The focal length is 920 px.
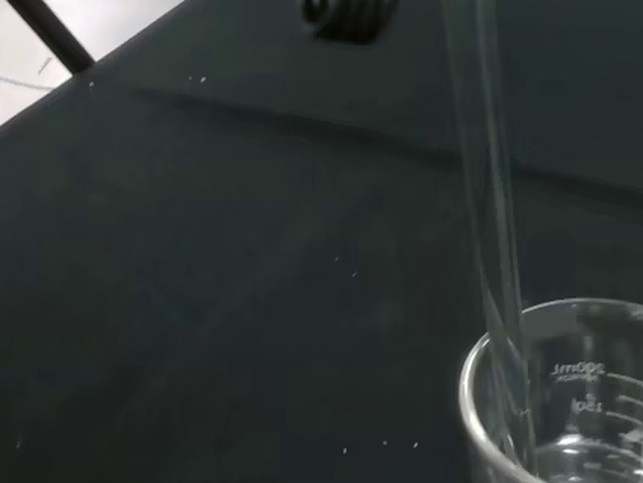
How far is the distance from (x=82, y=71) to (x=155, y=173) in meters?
0.154

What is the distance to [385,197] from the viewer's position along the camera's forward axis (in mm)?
469

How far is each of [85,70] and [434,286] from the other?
336 millimetres

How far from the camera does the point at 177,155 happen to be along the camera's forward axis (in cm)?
53.0

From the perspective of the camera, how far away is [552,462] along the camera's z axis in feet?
0.964

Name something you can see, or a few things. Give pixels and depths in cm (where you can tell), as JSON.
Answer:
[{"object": "rod", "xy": [490, 170], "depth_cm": 46.1}, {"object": "beaker", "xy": [611, 450]}]

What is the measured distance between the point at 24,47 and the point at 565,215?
7.365ft

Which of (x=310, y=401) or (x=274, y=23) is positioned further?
(x=274, y=23)

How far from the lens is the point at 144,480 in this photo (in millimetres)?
355

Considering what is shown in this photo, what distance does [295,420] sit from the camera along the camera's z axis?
366 mm

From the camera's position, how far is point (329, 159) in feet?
1.653

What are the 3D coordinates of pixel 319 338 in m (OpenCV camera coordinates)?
(-0.001, 0.042, 0.398)

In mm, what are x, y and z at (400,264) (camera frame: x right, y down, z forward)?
(36, 10, 429)

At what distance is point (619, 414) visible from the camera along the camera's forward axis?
0.277 m

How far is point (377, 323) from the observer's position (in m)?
0.401

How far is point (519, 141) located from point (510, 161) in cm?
1.8

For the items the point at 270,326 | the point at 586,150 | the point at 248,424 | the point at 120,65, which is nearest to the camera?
the point at 248,424

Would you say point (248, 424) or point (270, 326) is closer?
point (248, 424)
